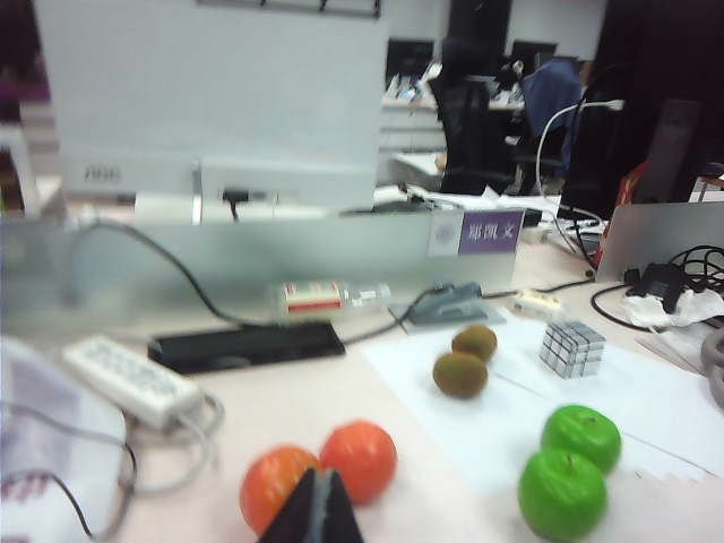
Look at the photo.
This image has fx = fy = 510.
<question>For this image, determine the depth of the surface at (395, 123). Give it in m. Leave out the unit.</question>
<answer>4.364</answer>
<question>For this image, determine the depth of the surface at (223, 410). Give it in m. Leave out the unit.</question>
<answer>0.613</answer>
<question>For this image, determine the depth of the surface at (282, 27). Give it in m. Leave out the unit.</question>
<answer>0.818</answer>
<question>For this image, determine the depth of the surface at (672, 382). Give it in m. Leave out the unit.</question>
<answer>0.735</answer>
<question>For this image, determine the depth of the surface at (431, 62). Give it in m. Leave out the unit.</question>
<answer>5.786</answer>
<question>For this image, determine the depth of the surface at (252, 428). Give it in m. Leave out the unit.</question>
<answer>0.589</answer>
